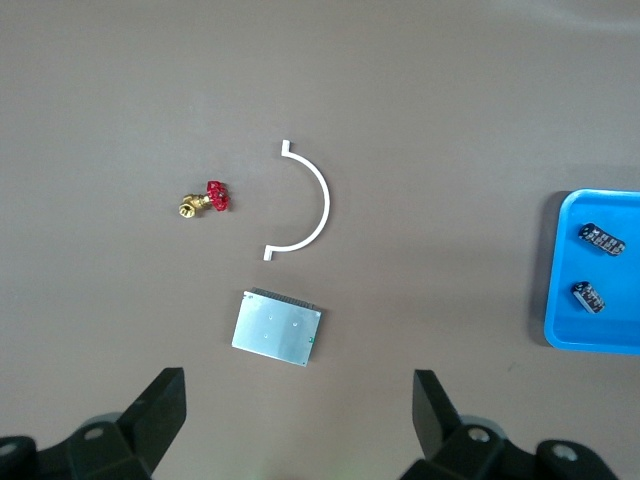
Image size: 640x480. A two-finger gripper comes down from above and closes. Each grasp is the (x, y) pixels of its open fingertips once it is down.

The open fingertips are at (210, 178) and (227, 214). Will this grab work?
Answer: Yes

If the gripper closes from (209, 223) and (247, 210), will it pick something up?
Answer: No

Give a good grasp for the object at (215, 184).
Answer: [[201, 202], [239, 188]]

